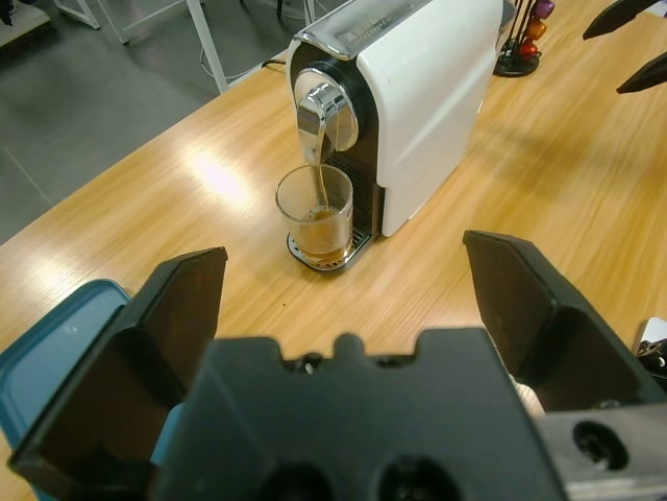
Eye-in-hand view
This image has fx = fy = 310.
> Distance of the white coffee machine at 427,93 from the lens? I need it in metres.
0.25
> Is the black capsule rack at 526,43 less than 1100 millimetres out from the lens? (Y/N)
Y
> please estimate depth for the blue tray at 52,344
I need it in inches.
14
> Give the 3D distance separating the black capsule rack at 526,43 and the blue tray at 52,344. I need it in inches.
32
